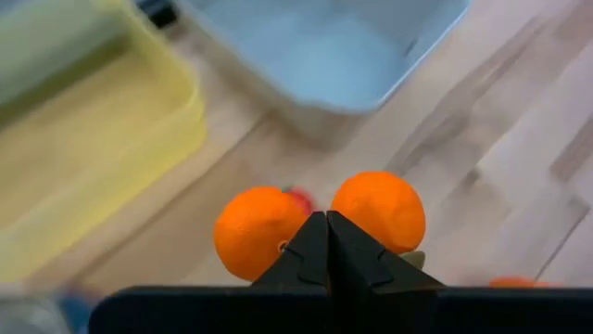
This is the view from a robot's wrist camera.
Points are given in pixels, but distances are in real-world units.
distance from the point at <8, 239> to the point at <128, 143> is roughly one hundred millimetres
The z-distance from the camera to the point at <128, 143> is two hundred thirty-four millimetres.
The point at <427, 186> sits two hundred thirty-eight millimetres from the camera.
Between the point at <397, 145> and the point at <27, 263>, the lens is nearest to the point at <27, 263>.
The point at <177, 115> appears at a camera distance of one hundred seventy-six millimetres.
